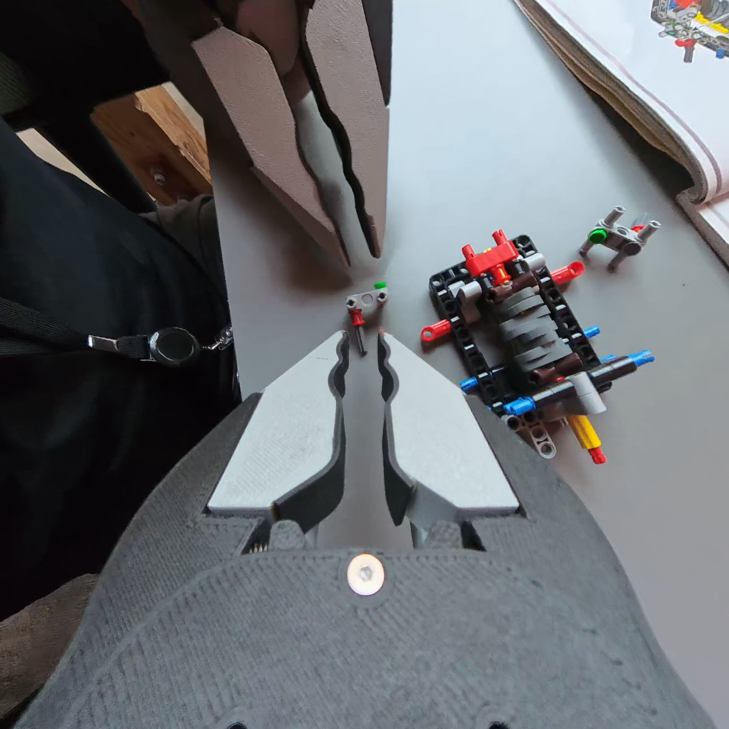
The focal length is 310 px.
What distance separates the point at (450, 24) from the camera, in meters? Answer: The point at (450, 24) has a depth from the camera of 0.199 m.
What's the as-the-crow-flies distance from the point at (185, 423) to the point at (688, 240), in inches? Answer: The Euclidean distance from the point at (185, 423) to the point at (688, 240) measures 13.3 in.
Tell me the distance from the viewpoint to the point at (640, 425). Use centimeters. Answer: The point at (640, 425) appears at a camera distance of 14.7 cm.
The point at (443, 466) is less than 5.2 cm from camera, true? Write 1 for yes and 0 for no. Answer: 0
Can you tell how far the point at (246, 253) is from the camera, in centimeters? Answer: The point at (246, 253) is at a depth of 19.4 cm.
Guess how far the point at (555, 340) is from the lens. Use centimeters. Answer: Measured from the camera, the point at (555, 340) is 12.9 cm away.
